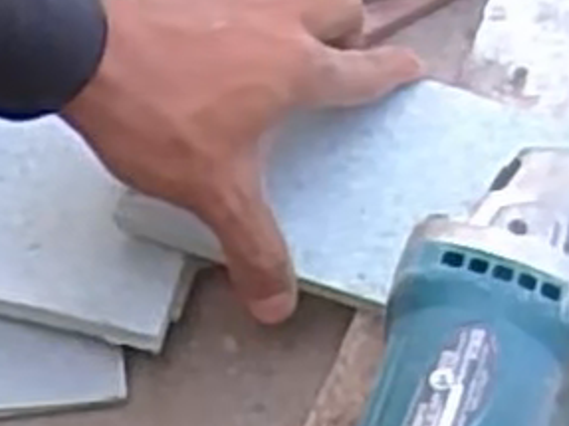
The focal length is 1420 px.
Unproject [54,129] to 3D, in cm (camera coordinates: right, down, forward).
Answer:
(-9.0, -3.3, 56.7)

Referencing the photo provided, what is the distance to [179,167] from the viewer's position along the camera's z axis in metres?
0.464

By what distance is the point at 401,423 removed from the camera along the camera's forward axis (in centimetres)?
41.6

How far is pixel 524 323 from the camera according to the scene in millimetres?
433

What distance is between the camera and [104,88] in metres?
0.436

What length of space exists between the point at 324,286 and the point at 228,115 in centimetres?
8.3

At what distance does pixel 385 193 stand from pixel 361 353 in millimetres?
63

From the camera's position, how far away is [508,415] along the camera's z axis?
0.418 metres

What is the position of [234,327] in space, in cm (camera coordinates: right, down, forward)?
(-1.9, 4.5, 56.0)

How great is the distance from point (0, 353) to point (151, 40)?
0.152m

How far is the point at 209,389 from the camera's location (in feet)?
1.802

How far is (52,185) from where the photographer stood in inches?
21.86

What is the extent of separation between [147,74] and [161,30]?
22 mm

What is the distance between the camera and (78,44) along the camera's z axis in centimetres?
42.2

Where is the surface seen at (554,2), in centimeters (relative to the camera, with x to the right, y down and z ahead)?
(11.3, -8.8, 59.3)

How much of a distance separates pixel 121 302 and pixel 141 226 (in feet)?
0.103

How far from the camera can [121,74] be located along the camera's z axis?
1.434 feet
